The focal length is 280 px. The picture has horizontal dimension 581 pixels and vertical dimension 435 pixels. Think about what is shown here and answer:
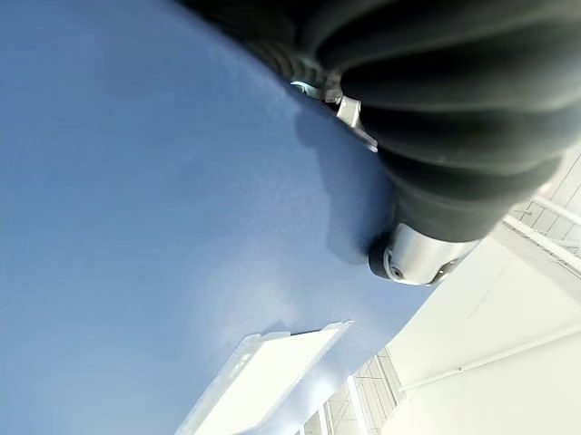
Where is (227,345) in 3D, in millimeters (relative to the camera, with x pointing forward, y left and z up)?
(117, 28, -46)

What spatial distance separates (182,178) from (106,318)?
6.0 centimetres

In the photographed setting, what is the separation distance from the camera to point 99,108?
0.06 meters

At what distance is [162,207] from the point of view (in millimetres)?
77

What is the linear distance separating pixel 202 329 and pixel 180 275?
0.03 metres

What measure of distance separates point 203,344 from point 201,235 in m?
0.05

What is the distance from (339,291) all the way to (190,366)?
67 mm

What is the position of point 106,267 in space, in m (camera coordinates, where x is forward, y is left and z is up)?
(0.084, 0.056, -0.010)

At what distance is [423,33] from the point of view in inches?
1.69

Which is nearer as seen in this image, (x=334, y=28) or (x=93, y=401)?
(x=334, y=28)

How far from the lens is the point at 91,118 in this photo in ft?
0.20

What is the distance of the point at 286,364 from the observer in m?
0.13

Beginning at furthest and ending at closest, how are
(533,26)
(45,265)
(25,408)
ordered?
(25,408), (45,265), (533,26)

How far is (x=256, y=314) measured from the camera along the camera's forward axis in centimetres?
11.5

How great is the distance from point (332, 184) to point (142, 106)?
1.98 inches

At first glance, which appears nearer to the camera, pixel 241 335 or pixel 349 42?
pixel 349 42

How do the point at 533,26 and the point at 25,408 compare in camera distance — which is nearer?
the point at 533,26

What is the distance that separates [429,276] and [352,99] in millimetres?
57

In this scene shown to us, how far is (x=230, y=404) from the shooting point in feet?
0.43

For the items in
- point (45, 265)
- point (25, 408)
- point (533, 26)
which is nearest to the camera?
point (533, 26)

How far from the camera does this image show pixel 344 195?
8.7cm

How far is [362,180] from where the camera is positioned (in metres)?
0.09

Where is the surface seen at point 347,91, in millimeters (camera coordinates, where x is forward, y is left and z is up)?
(65, -11, 32)
